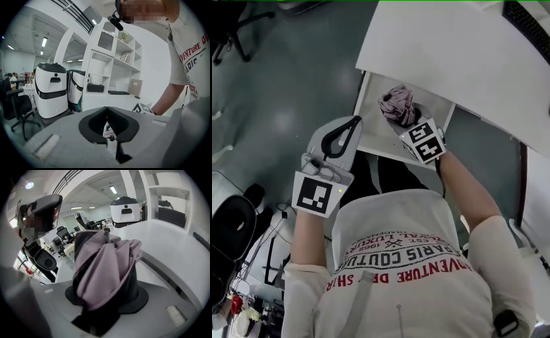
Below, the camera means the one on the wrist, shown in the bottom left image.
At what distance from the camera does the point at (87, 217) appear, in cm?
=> The camera is 103.0 centimeters from the point at (87, 217).
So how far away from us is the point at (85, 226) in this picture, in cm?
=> Maybe 105.4 centimeters.
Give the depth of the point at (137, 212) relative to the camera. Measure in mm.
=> That's 566 millimeters.
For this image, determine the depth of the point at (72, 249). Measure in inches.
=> That's 44.1 inches.
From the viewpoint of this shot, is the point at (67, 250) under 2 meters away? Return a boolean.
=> true
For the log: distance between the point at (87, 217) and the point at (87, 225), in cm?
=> Looks like 24.0 centimeters.
